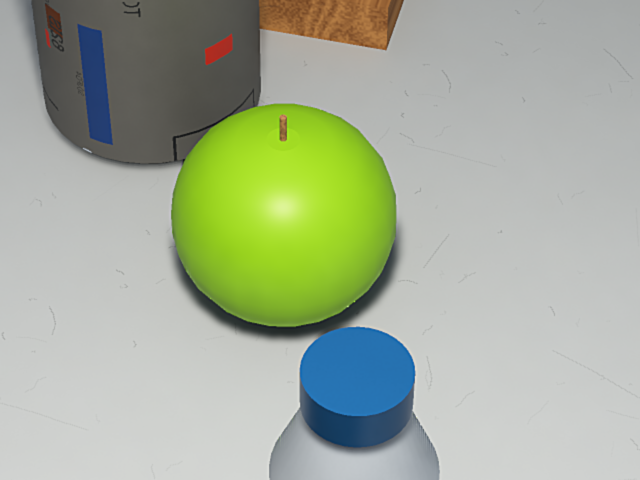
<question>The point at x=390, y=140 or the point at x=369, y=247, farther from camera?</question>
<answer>Comparing how far the point at x=390, y=140 and the point at x=369, y=247 are from the camera, the farther is the point at x=390, y=140.</answer>
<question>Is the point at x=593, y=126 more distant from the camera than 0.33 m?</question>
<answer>Yes</answer>
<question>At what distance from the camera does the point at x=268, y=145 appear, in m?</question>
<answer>The estimated depth of the point at x=268, y=145 from the camera is 0.649 m.</answer>
